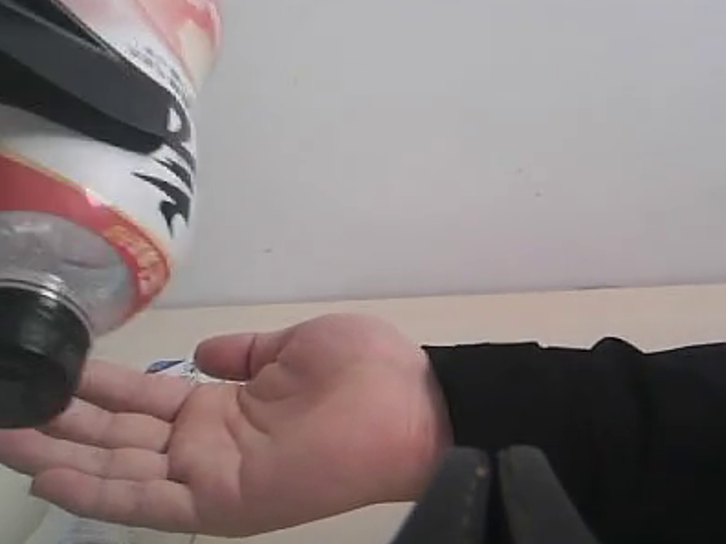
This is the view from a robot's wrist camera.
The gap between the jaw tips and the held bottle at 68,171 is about 12.2 cm.
